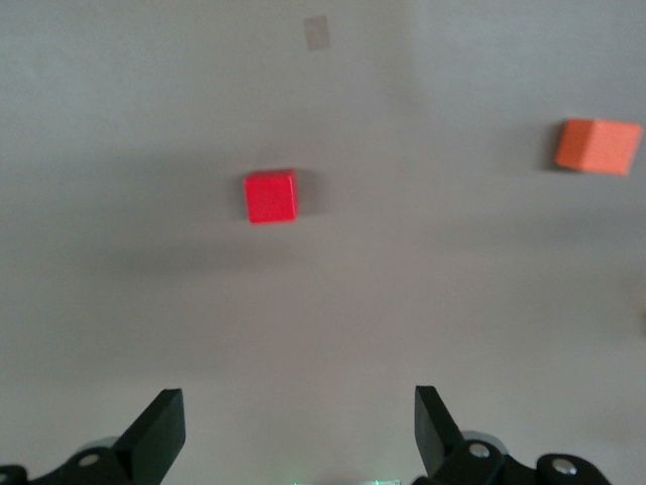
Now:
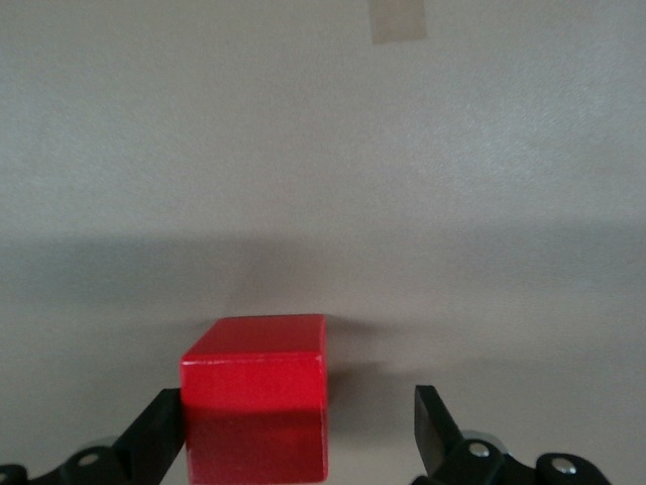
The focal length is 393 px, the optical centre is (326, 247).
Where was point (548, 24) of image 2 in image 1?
[382, 39]
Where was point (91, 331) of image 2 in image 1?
[202, 179]
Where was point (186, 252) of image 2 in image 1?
[238, 144]
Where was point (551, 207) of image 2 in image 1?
[387, 119]
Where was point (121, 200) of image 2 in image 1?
[210, 123]
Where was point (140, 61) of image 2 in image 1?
[212, 63]
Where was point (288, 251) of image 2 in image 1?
[279, 142]
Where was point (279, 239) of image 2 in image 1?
[275, 137]
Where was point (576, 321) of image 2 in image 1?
[399, 167]
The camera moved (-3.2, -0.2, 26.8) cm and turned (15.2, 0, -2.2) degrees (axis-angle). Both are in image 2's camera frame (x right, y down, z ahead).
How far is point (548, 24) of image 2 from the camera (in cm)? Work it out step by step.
Same point in image 1: (382, 39)
Lens distortion: small
With the camera's turn undone = (382, 39) rotated by (-15.2, 0, 2.2) degrees = (382, 160)
Parallax in x = 382 - 548 = -166 px
Pixels from centre = 382 - 326 = 56 px
Depth = (focal length * move right - pixels from centre * move ahead) / parallax = (393 * (-3.2) - 56 * 26.8) / (-166) = (-1257.6 - 1500.8) / (-166) = -2758.4 / (-166) = 16.6 cm
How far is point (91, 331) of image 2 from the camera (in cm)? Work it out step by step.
Same point in image 1: (202, 179)
Lens distortion: small
With the camera's turn undone = (202, 179) rotated by (-15.2, 0, 2.2) degrees = (204, 279)
Parallax in x = 204 - 91 = 113 px
Pixels from centre = 204 - 326 = -122 px
Depth = (focal length * move right - pixels from centre * move ahead) / parallax = (393 * (-3.2) - (-122) * 26.8) / 113 = (-1257.6 - (-3269.6)) / 113 = 2012 / 113 = 17.8 cm
